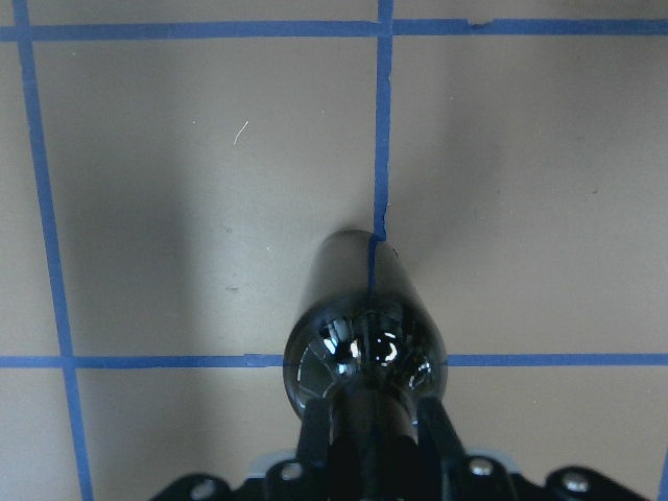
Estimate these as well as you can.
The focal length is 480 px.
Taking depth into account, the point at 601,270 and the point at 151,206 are 33 cm apart.
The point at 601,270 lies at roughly 36 cm from the camera.
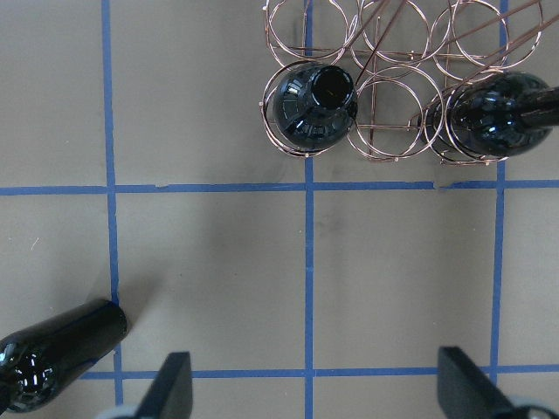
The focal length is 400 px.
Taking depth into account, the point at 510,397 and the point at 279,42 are 54 cm apart.
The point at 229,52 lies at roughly 49 cm from the camera.
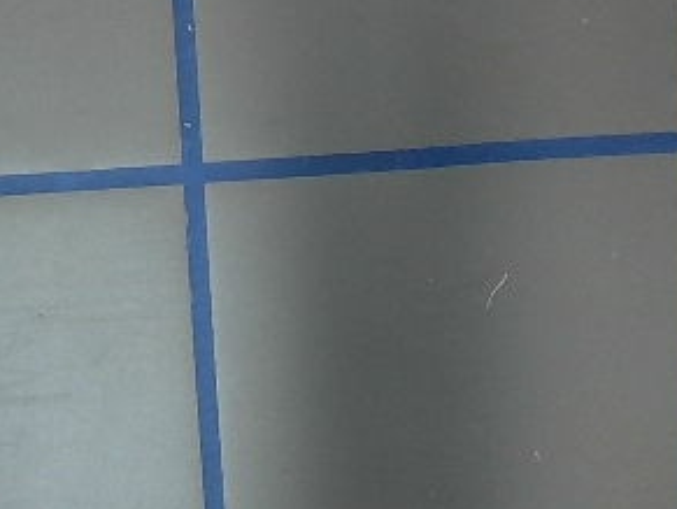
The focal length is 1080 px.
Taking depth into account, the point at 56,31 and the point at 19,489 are 23 cm apart.
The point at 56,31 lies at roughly 50 cm from the camera.
